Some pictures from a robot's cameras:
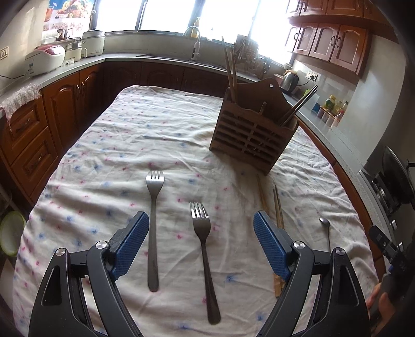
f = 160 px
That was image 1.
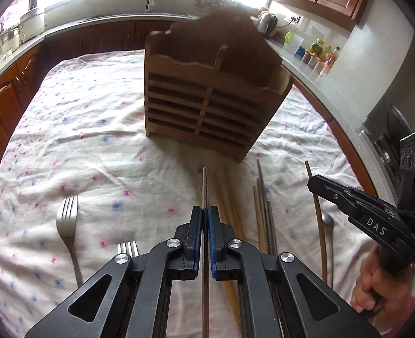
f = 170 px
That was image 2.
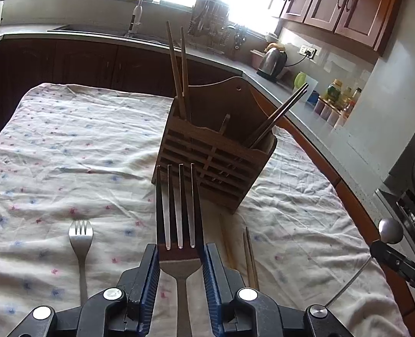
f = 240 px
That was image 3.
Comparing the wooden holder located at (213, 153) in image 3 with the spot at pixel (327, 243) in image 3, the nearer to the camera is the wooden holder located at (213, 153) in image 3.
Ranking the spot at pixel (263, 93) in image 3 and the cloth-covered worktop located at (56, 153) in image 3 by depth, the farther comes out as the spot at pixel (263, 93) in image 3.
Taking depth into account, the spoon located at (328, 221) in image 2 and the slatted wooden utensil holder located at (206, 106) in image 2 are 10.2 inches apart.
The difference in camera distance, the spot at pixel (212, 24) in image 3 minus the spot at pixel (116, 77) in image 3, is 10.5 inches.
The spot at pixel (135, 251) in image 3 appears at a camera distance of 10.0 inches.
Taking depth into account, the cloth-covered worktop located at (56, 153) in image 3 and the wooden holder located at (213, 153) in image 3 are 9.9 inches apart.
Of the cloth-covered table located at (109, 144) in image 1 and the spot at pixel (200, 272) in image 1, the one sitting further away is the cloth-covered table located at (109, 144) in image 1.
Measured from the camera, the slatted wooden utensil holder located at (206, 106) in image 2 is 6.8 inches away.
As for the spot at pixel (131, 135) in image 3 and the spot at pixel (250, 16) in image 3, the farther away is the spot at pixel (250, 16) in image 3.
